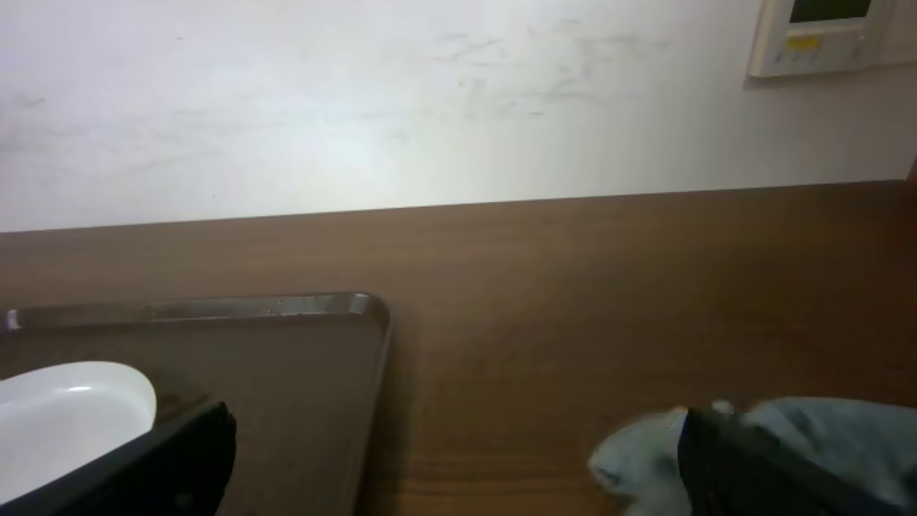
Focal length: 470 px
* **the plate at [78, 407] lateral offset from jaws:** 27.9 centimeters left
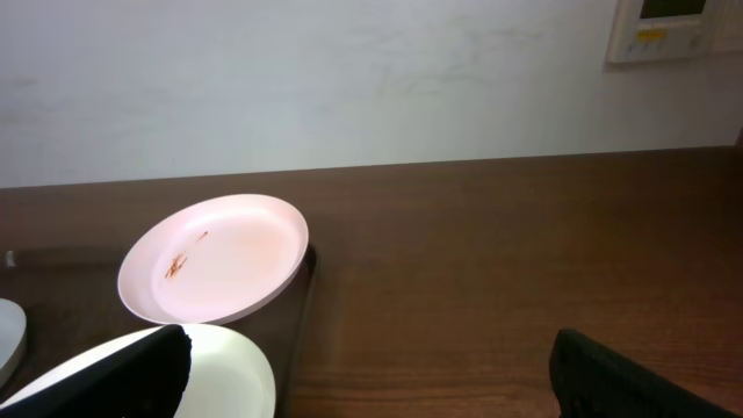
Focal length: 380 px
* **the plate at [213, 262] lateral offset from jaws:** 16.6 centimeters left
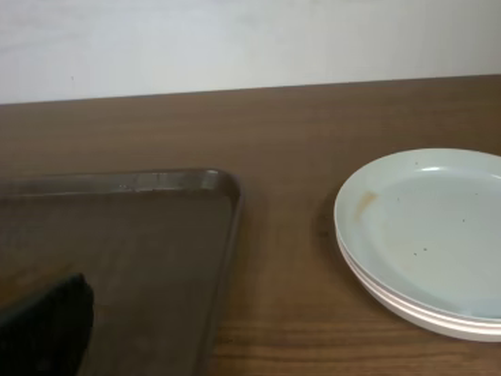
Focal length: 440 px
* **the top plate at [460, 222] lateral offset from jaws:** 12.3 centimeters right
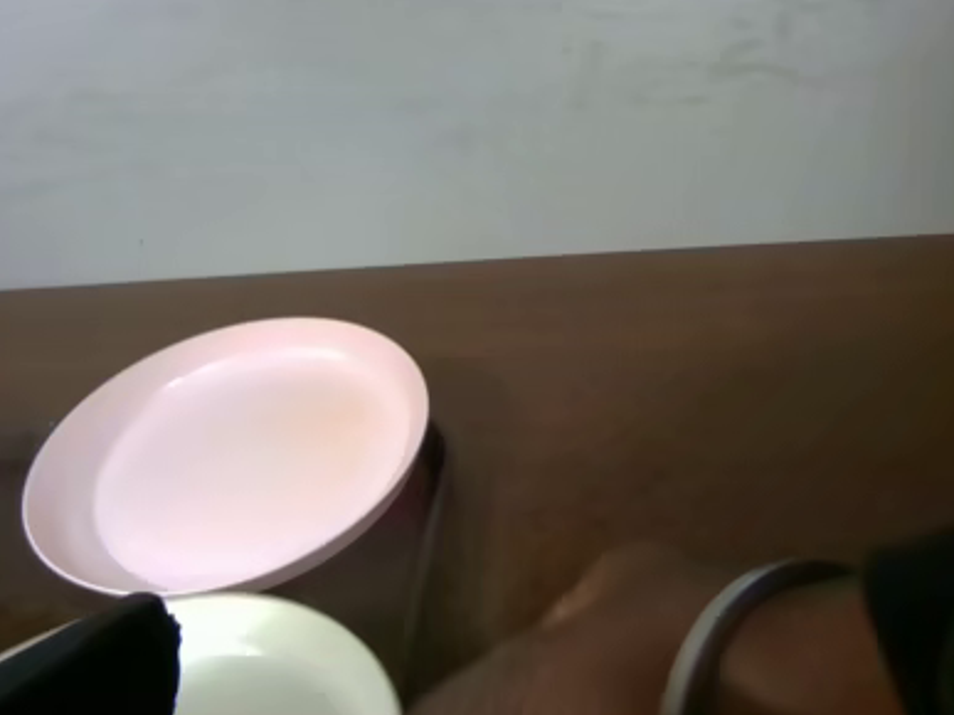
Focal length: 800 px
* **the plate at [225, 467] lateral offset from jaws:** 16.3 centimeters left
